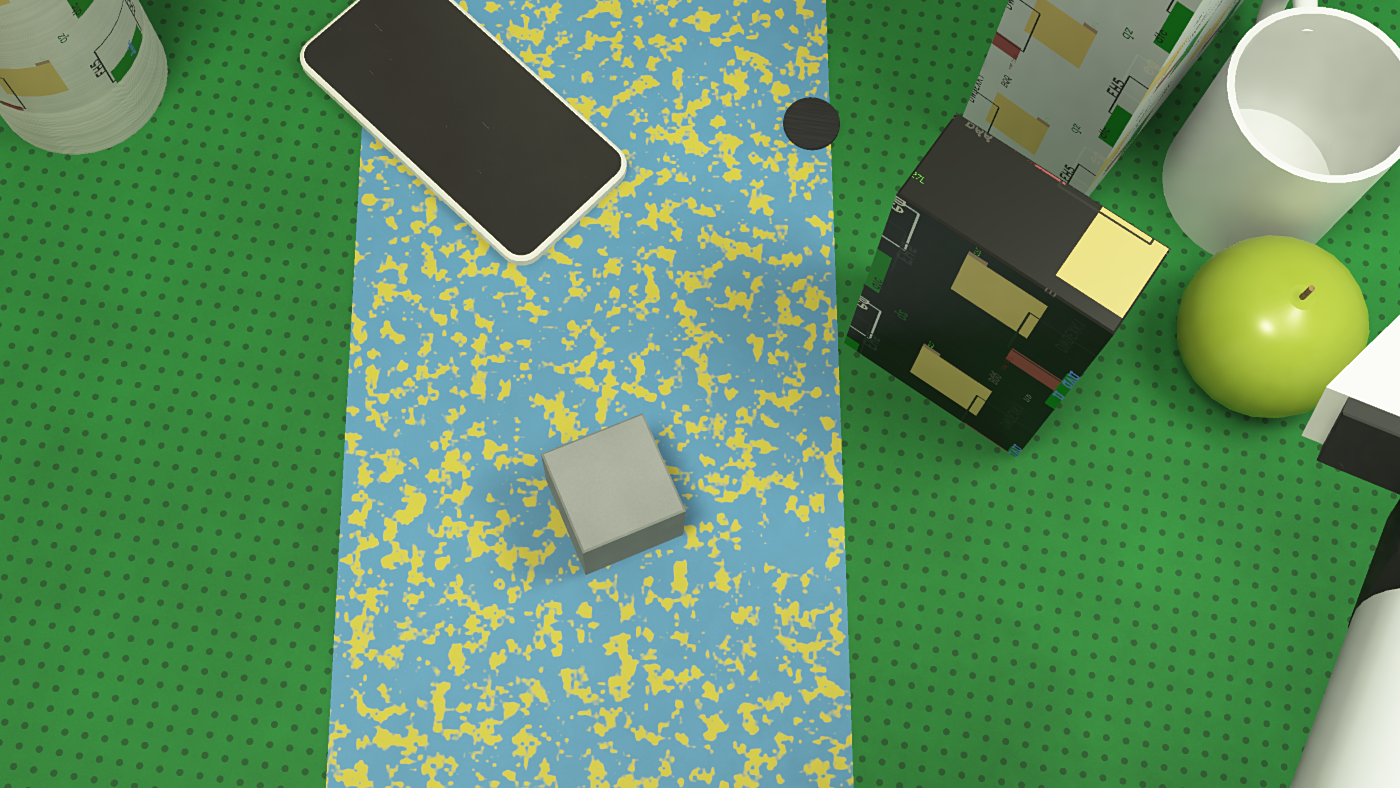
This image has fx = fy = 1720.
Pick the farther one: the box seen at (996, 285) or the phone seen at (466, 120).
(1) the box
(2) the phone
2
How far from the phone seen at (466, 120) is the coin seen at (811, 123)?
(1) 153 millimetres
(2) 303 millimetres
(3) 215 millimetres
(4) 109 millimetres
1
Looking at this photo, what's the depth of the coin seen at (811, 123)?
(1) 365 millimetres
(2) 770 millimetres
2
how far away is the point at (450, 134) from the camera in this shot
(1) 1505 millimetres
(2) 5975 millimetres
(3) 755 millimetres
(4) 2999 millimetres
3
What's the length of the vector from the point at (450, 134) to the box seen at (996, 285)?
(1) 188 millimetres
(2) 272 millimetres
2
In three-dimensional space, how far apart are the cube seen at (614, 493) and the point at (1265, 302)?
(1) 135 millimetres
(2) 268 millimetres
(3) 531 millimetres
2
